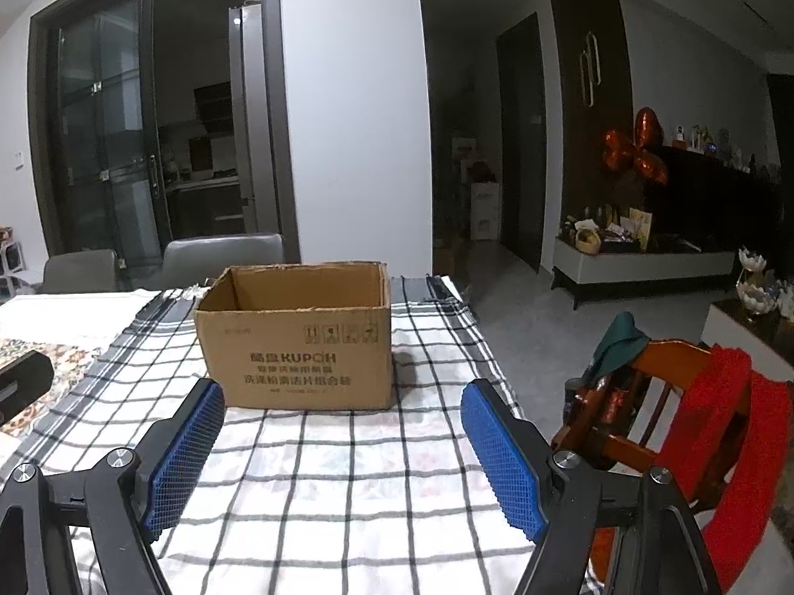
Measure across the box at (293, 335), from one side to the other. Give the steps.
True span: about 20.6 cm
Edges: (291, 264), (297, 410)
Span in pixels = sqrt((297 - 291)^2 + (410 - 264)^2) = 146 px
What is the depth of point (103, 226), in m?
1.763
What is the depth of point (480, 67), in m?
3.128
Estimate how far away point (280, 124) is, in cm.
145.6
